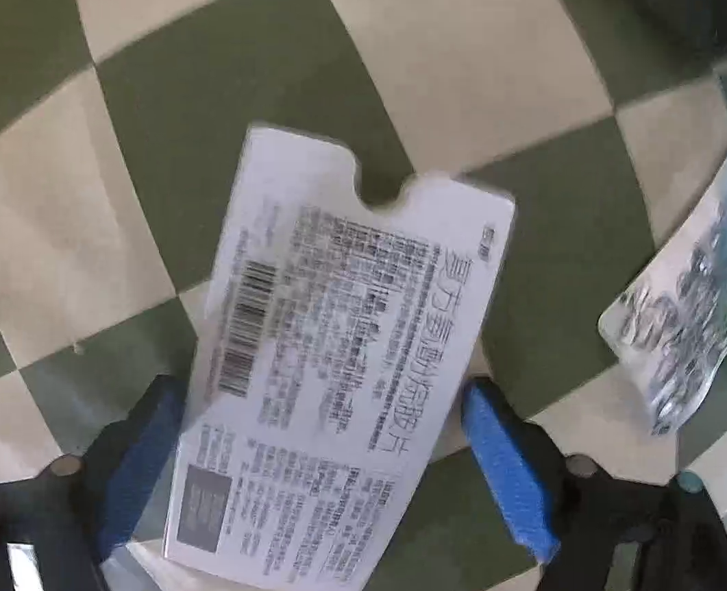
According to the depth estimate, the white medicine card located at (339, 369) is 99 mm from the camera.
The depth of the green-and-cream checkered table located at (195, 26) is 87 mm.
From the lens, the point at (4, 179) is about 89 mm away.
